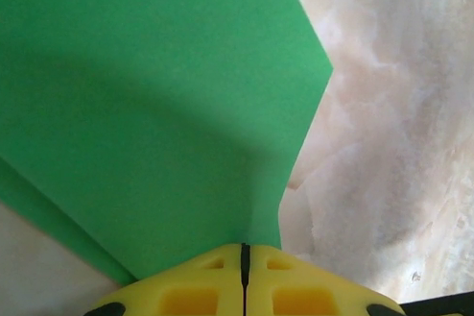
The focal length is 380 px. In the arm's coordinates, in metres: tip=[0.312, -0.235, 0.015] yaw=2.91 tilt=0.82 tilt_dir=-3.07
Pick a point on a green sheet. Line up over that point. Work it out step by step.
Green sheet: at (134, 58)
Spot straight below the gripper: (238, 260)
Gap right in the image ≈ -0.026 m
Gap up in the image ≈ 0.051 m
Image right, in the arm's axes = (cos(yaw), sin(yaw)) = (cos(2.91), sin(2.91)) = (-0.973, 0.230)
Image up, in the arm's axes = (-sin(yaw), cos(yaw)) = (-0.230, -0.973)
Move = gap right * image right + gap up * image up = -0.026 * (-0.973, 0.230) + 0.051 * (-0.230, -0.973) = (0.014, -0.056) m
Goal = tip + move = (0.312, -0.235) + (0.014, -0.056) = (0.326, -0.291) m
Length of the move = sqrt(0.014^2 + (-0.056)^2) = 0.058 m
Already lined up (within 0.02 m)? 0.058 >= 0.02, so no
